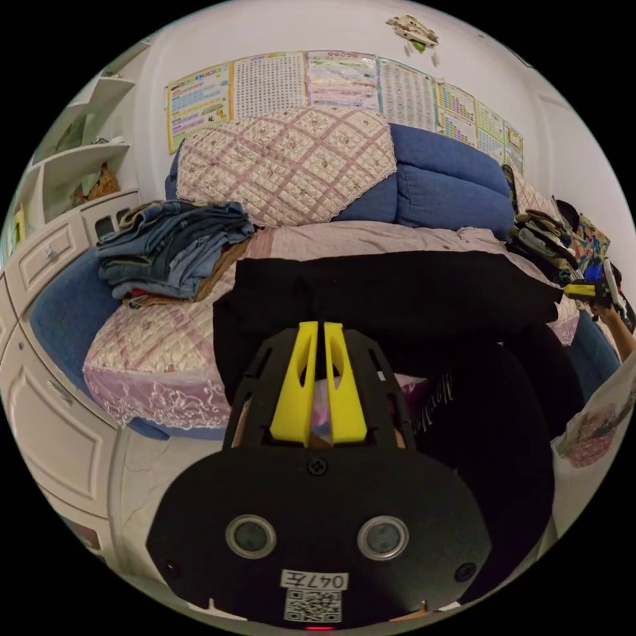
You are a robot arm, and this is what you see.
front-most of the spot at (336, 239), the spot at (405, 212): spot at (336, 239)
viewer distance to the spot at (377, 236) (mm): 863
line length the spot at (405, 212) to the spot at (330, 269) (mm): 935
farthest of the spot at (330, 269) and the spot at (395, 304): spot at (330, 269)
